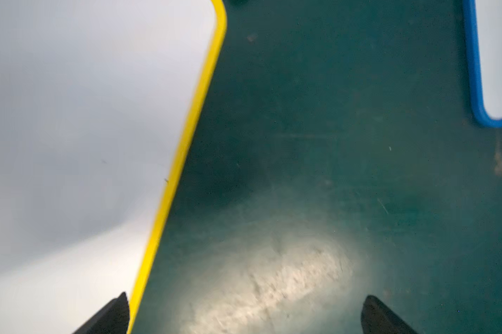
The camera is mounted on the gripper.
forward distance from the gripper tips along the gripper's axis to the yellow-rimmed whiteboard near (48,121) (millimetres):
57
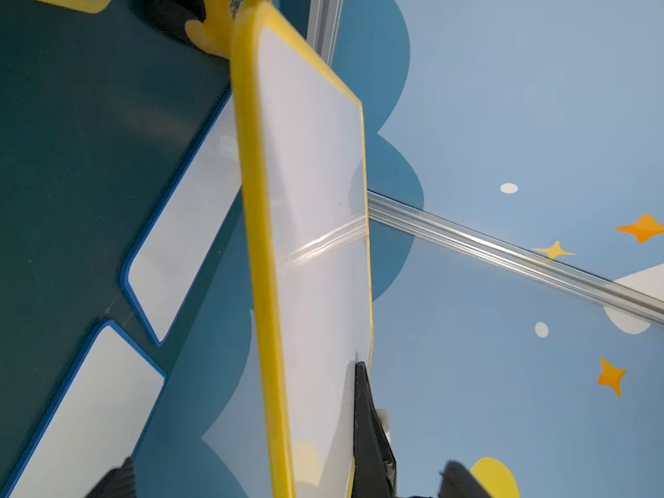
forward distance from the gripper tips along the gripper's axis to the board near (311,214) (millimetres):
70
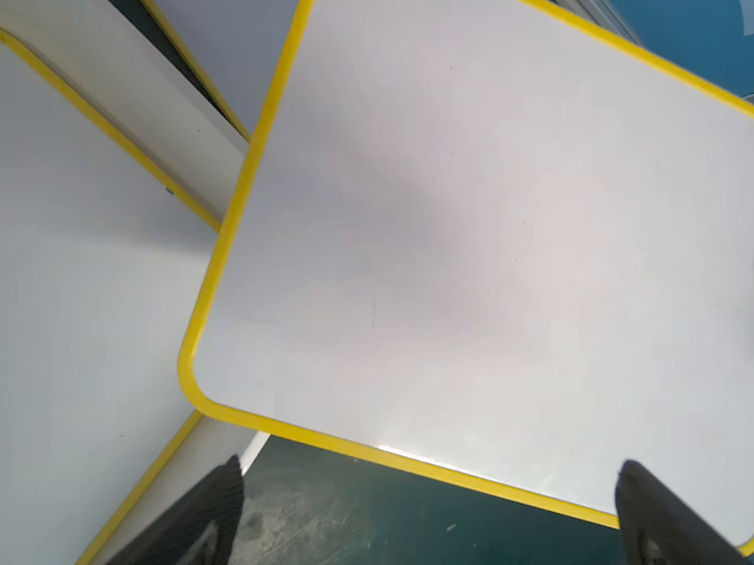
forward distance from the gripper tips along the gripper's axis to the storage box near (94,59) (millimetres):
151
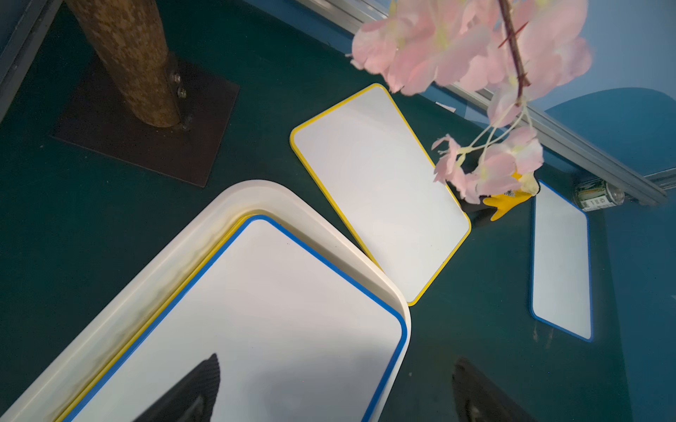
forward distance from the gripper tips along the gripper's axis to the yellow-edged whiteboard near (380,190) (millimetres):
287
